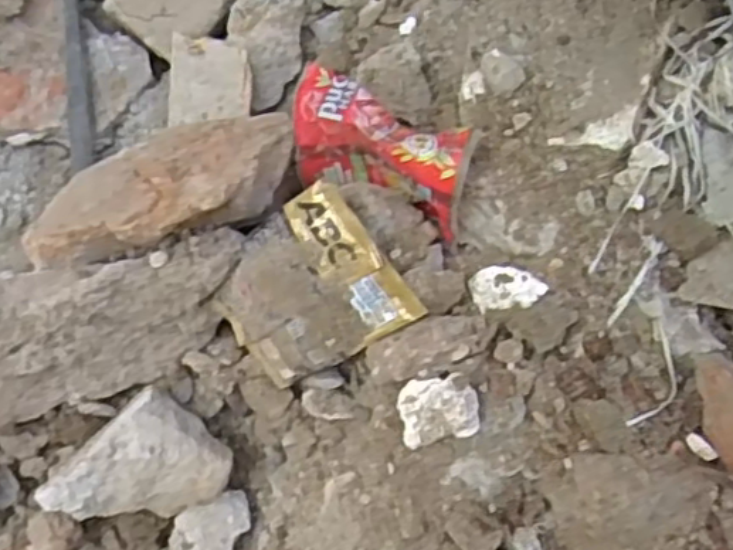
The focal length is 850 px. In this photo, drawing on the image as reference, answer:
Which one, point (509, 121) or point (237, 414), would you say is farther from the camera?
point (237, 414)

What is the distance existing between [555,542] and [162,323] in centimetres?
24.2

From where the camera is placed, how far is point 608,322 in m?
0.45

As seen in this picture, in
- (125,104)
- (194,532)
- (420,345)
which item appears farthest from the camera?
(125,104)

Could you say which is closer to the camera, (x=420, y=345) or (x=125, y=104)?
(x=420, y=345)

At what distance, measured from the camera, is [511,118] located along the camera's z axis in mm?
444

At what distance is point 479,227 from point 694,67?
0.466 ft

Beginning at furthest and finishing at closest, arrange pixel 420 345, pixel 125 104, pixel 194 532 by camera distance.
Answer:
pixel 125 104 → pixel 194 532 → pixel 420 345

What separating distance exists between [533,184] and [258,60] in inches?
7.73

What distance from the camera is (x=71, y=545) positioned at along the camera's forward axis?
0.49 metres

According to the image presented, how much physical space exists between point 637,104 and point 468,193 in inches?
4.03

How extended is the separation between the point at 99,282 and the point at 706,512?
0.34m

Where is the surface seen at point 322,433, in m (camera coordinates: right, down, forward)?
(-0.024, 0.088, 0.501)

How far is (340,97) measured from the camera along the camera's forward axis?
0.44 metres

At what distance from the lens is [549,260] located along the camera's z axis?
1.478 ft

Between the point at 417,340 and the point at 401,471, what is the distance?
2.77 inches

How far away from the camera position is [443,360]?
1.451ft

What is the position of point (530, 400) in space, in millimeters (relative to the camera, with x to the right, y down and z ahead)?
(86, 63, 448)

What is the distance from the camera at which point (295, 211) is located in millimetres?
443

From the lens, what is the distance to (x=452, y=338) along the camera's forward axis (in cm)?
44.5

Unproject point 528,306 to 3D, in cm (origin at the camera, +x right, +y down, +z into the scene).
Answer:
(8.7, 1.6, 45.6)

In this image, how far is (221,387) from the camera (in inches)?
20.10

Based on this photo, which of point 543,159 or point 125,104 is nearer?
point 543,159
